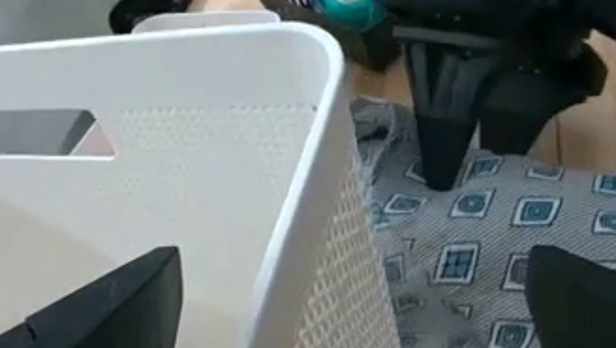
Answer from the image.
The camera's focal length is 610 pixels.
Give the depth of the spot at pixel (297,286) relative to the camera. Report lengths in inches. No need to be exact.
That's 5 in.

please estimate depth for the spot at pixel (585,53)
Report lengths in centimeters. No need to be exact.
Roughly 35 cm.

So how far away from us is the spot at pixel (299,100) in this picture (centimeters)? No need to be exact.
Roughly 18 cm from the viewpoint.

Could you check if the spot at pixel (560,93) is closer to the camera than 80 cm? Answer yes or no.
yes

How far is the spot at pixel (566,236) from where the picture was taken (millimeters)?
Approximately 279 mm.

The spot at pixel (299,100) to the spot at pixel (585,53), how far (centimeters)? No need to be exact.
Just about 24 cm.

